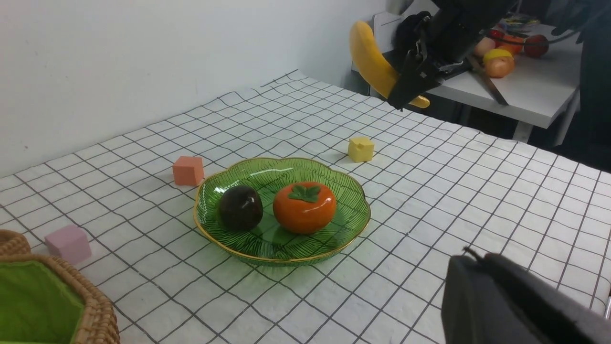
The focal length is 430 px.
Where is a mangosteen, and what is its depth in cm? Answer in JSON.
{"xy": [240, 206], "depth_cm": 58.5}
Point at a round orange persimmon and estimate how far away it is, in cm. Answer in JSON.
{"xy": [304, 199], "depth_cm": 58.3}
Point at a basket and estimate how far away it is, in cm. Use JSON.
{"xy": [13, 241], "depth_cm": 45.2}
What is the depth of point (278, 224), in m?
0.624
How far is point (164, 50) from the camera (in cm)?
87.6
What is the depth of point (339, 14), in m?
1.330
